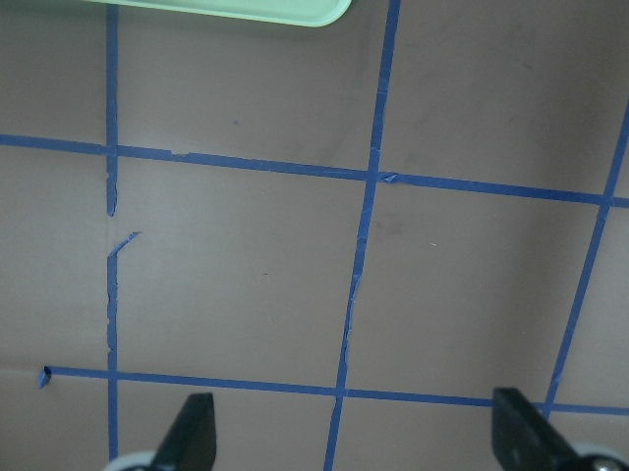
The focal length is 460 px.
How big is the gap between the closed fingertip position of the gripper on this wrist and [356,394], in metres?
0.360

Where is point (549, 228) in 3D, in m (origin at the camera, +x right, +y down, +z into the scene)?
(0.235, -0.009, 0.458)

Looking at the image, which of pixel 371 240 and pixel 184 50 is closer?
pixel 184 50

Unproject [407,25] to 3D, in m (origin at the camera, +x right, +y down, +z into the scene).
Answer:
(0.081, -0.188, 0.402)

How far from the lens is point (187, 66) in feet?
1.328

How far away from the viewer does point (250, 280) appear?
0.460 meters

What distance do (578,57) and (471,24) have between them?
0.346 ft

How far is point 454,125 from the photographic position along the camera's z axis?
16.82 inches

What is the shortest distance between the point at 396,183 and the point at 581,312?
247 millimetres

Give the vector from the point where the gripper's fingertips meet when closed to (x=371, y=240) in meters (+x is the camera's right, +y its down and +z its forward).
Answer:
(0.043, -0.054, 0.294)

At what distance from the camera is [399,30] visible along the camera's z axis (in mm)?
404

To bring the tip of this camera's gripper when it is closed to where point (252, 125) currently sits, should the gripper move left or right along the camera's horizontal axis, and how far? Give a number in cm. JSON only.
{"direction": "left", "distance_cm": 7.1}

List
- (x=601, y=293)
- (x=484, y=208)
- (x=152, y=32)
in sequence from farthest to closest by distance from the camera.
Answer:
(x=601, y=293)
(x=484, y=208)
(x=152, y=32)

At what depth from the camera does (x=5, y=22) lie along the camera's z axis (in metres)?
0.389

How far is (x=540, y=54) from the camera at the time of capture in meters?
0.413

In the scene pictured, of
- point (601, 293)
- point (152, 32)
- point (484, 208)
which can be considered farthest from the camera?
point (601, 293)

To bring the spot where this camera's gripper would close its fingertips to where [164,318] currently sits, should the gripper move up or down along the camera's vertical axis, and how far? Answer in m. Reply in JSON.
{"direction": "down", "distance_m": 0.026}

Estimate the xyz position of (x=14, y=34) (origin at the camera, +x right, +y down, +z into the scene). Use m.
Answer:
(-0.261, -0.176, 0.392)

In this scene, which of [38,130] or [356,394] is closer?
[38,130]

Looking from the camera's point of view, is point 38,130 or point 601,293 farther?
point 601,293

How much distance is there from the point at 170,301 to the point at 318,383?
0.180 metres

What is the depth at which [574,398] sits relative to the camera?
20.15 inches

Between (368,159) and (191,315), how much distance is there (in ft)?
0.780

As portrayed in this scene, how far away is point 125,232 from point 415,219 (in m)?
0.283

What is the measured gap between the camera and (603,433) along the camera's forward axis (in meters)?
0.526

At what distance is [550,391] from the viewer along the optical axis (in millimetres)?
508

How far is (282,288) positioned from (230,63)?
0.220 meters
